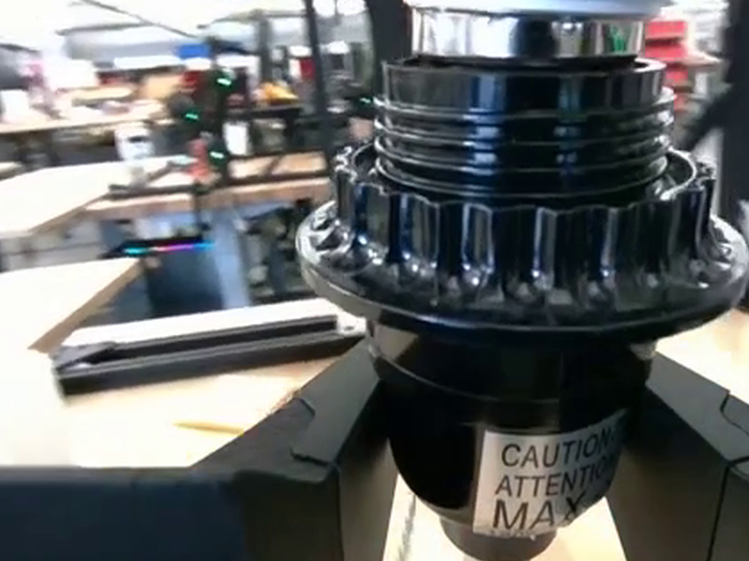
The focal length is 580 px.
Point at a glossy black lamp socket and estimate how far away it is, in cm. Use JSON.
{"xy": [522, 244], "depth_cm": 6.4}
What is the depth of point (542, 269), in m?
0.064
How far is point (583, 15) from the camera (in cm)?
6.3
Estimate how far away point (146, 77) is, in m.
3.493
